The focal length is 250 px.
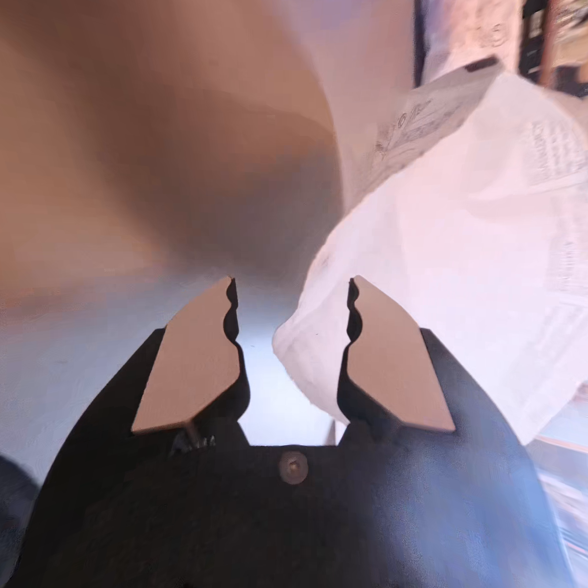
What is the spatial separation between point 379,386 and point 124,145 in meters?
0.160

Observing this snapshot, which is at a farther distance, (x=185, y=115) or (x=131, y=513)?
(x=185, y=115)

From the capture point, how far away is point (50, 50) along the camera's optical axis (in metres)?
0.105

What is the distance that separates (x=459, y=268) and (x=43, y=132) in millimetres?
203

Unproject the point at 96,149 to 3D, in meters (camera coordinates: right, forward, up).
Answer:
(-0.094, 0.118, 0.069)

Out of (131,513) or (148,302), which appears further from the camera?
(148,302)

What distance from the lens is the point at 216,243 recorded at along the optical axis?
0.543 feet

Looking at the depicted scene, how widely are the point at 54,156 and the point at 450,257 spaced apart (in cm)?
19.1

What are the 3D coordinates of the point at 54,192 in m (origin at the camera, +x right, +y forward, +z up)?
(-0.106, 0.109, 0.045)

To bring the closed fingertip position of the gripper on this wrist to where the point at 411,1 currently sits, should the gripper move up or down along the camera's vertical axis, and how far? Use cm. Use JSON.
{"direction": "up", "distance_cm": 40.0}

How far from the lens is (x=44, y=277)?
0.109 meters

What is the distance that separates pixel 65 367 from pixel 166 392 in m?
0.087

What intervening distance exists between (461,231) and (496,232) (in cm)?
1.7

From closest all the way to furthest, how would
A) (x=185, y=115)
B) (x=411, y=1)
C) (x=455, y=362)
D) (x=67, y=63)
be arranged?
(x=455, y=362)
(x=67, y=63)
(x=185, y=115)
(x=411, y=1)

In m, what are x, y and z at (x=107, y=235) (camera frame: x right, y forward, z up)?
(-0.093, 0.123, 0.029)

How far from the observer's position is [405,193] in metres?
0.114

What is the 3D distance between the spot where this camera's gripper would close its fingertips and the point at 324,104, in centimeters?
19.3

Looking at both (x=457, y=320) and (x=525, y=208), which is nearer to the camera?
(x=525, y=208)

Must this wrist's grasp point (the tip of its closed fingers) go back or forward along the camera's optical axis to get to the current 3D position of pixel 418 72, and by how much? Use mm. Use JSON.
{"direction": "forward", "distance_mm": 236}

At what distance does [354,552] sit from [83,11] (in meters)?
0.211

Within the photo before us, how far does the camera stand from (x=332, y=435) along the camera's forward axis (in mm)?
296

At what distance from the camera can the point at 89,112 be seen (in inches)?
4.54

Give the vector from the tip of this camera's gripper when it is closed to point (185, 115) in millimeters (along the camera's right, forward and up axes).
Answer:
(-64, 1, 97)

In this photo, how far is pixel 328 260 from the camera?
122 mm

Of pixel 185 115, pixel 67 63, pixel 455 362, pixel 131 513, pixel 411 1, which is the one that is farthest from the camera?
pixel 411 1

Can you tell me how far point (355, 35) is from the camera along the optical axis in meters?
0.257

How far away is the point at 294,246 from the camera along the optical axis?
0.220 m
